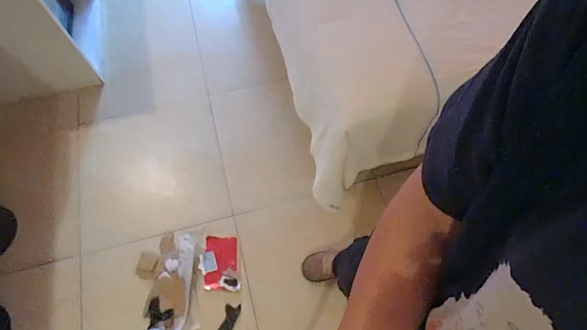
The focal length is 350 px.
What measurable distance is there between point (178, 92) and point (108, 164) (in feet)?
1.99

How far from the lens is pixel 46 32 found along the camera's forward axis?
1449mm

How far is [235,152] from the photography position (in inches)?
60.09

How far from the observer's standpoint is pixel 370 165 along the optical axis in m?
1.19

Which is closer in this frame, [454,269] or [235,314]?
[454,269]

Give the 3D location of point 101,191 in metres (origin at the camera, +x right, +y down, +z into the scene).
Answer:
(-0.816, 0.114, 1.476)

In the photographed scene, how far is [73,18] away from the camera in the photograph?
6.045 feet

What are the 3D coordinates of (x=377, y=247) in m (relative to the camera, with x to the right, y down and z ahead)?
(0.084, 0.083, 0.351)

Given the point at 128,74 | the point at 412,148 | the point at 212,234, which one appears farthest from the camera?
the point at 128,74

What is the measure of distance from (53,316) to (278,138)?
42.77 inches

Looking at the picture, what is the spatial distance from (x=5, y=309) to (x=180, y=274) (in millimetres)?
625

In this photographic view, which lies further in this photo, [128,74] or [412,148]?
[128,74]

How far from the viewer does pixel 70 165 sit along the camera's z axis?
1.52 metres

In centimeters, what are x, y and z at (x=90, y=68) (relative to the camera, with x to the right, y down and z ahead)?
(-94.9, -44.9, 162.8)

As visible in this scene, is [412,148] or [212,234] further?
[212,234]

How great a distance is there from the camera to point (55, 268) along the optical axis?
1350mm

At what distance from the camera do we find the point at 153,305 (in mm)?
1219

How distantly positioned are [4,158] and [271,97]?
1247 mm

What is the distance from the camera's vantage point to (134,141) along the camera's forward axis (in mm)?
1514

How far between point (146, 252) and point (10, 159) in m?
0.84

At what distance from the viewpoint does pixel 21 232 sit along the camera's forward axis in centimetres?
139.1

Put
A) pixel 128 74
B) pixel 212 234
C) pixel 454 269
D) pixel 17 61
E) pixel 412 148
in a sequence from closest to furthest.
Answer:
pixel 454 269
pixel 412 148
pixel 212 234
pixel 17 61
pixel 128 74

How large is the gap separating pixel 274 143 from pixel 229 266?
574mm
